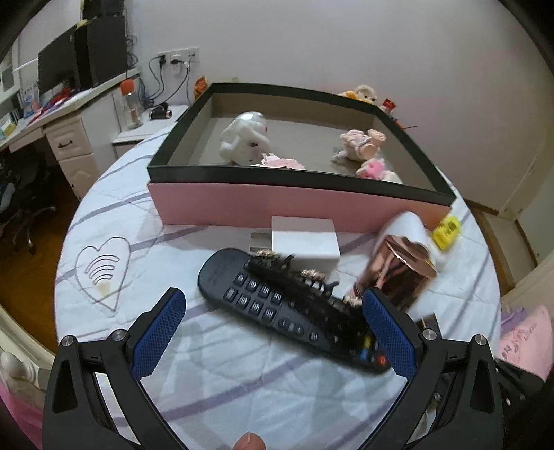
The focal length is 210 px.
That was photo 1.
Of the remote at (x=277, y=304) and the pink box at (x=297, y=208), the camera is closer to the remote.
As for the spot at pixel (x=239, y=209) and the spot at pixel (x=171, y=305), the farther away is the spot at pixel (x=239, y=209).
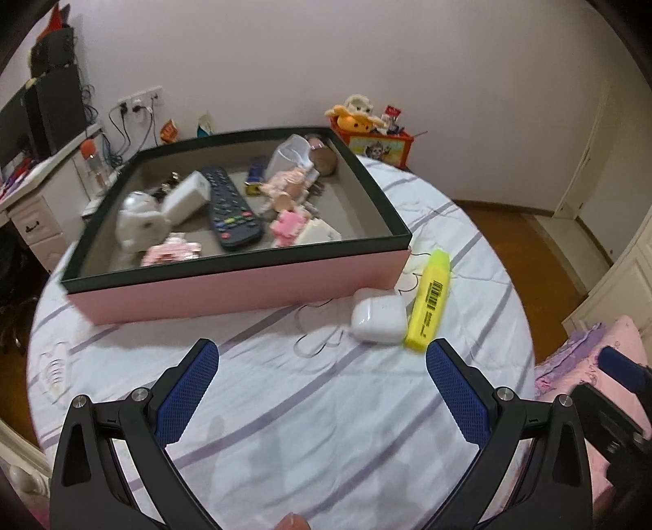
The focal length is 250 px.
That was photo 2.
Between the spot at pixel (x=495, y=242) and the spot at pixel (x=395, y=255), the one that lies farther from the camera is the spot at pixel (x=495, y=242).
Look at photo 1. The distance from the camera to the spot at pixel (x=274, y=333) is 12.4 cm.
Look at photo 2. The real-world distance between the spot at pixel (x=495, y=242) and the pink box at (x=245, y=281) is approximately 180.5 cm.
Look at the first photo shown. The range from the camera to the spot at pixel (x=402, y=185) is 14.5 cm.
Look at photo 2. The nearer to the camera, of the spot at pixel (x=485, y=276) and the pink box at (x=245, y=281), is the pink box at (x=245, y=281).
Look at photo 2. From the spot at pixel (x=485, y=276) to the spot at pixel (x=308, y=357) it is 19.8 cm.
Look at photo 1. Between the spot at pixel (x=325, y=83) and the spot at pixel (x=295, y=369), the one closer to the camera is the spot at pixel (x=295, y=369).
